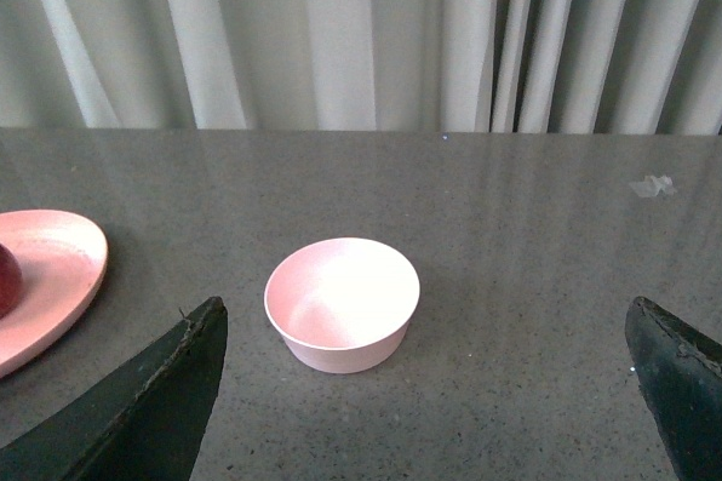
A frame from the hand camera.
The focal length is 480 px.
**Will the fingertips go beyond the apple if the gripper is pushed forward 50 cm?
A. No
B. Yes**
B

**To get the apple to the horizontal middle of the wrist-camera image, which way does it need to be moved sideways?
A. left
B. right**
B

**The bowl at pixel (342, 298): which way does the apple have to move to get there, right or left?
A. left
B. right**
B

